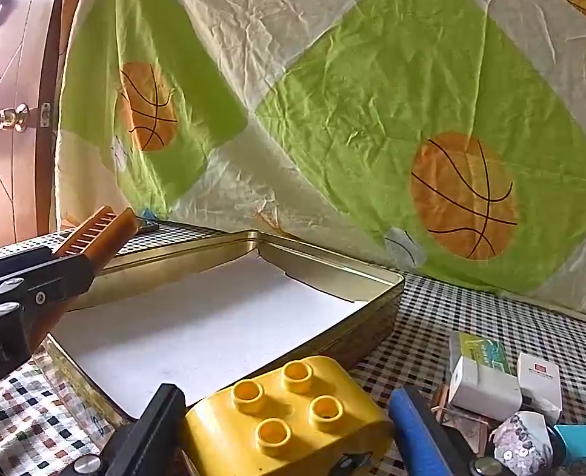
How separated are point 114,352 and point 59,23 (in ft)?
2.505

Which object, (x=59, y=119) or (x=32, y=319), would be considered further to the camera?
(x=59, y=119)

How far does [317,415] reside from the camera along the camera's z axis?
0.087 metres

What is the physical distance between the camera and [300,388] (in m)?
0.098

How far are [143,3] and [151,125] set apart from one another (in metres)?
0.244

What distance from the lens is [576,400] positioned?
0.239 meters

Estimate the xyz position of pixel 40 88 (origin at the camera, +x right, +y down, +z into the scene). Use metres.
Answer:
(-0.530, -0.344, 0.621)

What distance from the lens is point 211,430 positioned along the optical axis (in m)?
0.089

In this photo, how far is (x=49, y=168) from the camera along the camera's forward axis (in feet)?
2.234

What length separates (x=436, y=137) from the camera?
447mm

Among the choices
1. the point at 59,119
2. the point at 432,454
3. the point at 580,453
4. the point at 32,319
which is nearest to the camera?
the point at 432,454

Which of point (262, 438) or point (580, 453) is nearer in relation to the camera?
point (262, 438)

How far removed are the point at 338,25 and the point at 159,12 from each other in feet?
1.063

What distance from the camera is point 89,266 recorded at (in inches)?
6.06

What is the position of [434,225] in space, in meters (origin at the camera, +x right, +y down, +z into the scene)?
(0.187, -0.020, 0.469)

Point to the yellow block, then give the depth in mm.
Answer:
(291, 442), 82 mm

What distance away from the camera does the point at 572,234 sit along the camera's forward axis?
1.314 feet

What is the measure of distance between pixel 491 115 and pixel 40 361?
534 mm
